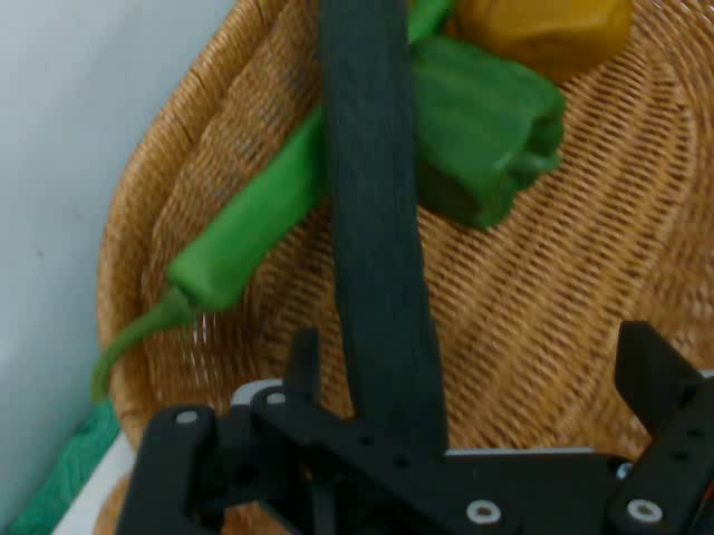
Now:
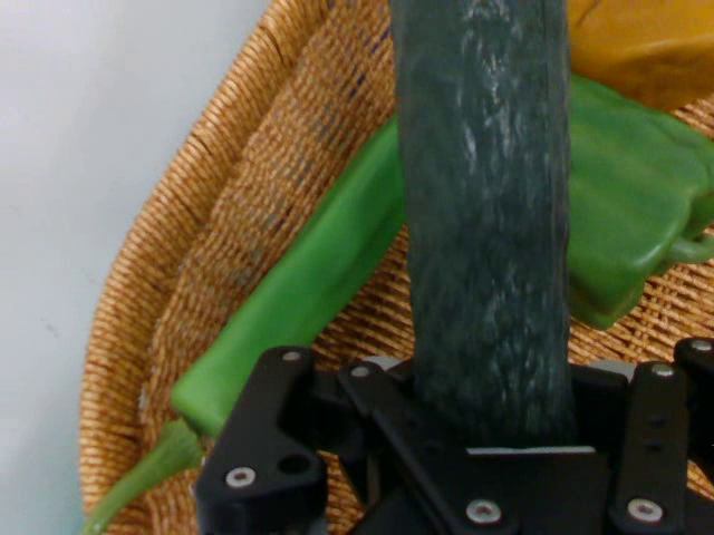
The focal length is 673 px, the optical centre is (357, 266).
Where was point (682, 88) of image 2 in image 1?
[567, 64]
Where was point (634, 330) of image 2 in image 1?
[524, 246]
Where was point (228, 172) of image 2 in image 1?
[216, 105]
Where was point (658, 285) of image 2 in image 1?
[544, 214]
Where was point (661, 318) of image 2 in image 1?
[544, 237]
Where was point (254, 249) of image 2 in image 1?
[233, 173]
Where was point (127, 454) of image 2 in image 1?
[132, 312]
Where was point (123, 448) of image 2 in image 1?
[129, 307]
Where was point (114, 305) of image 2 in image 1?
[126, 197]
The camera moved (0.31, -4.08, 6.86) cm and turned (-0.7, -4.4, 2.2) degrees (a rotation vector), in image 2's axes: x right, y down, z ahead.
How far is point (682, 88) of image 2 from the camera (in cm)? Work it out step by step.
Same point in image 1: (567, 64)
Lens distortion: small
Corrected for the turn = (567, 64) rotated by (0.7, 4.4, -2.2) degrees = (618, 40)
Disparity in x = 618 - 682 = -64 px
Pixels from centre = 618 - 357 = 261 px
Depth = (focal length * move right - pixels from centre * move ahead) / disparity = (673 * 0.31 - 261 * 6.86) / (-64) = (208.63 - 1790.46) / (-64) = -1581.83 / (-64) = 24.7 cm
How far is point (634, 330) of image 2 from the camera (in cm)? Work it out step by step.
Same point in image 1: (524, 246)
Lens distortion: small
Corrected for the turn = (524, 246) rotated by (0.7, 4.4, -2.2) degrees = (579, 230)
Disparity in y = 230 - 330 = -100 px
Pixels from centre = 230 - 266 = -36 px
Depth = (focal length * move down - pixels from centre * move ahead) / disparity = (673 * (-4.08) - (-36) * 6.86) / (-100) = (-2745.84 - (-246.96)) / (-100) = -2498.88 / (-100) = 25.0 cm
